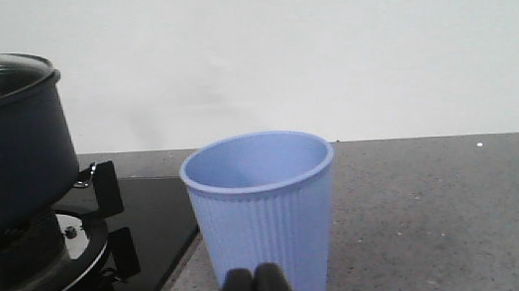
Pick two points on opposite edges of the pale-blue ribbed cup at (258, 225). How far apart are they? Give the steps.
Real size: about 6.9 cm
Endpoints: (199, 224), (330, 228)
Size in the image = sqrt((330 - 199)^2 + (228 - 224)^2) = 131 px
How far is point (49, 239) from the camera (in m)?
0.367
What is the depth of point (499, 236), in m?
0.346
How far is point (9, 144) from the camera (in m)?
0.309
